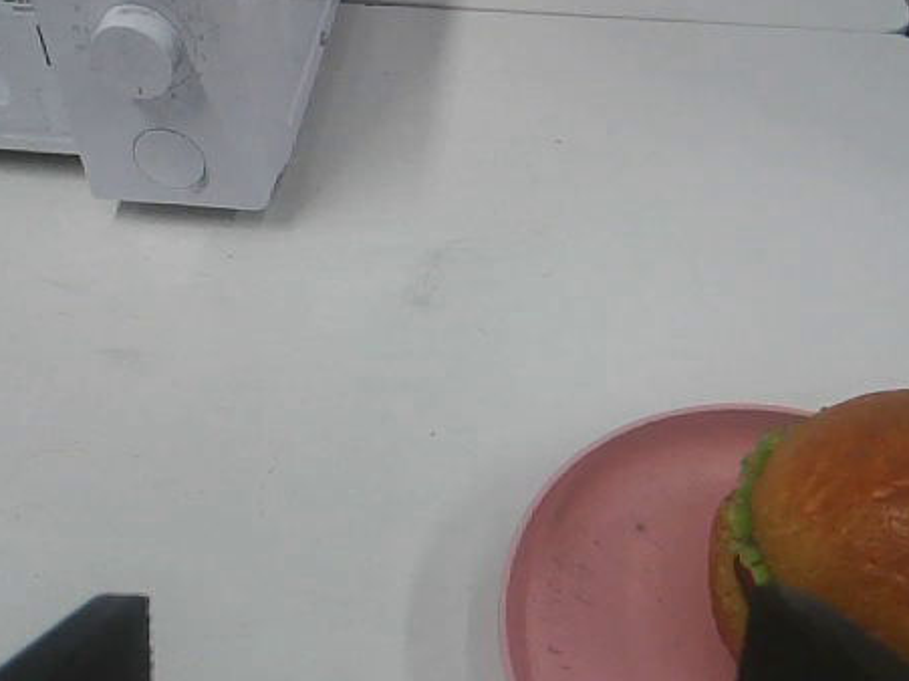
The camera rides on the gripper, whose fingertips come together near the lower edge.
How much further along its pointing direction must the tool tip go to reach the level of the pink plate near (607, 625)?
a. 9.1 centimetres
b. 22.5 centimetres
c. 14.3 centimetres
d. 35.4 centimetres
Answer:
b
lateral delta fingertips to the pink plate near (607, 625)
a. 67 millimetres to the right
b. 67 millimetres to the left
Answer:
a
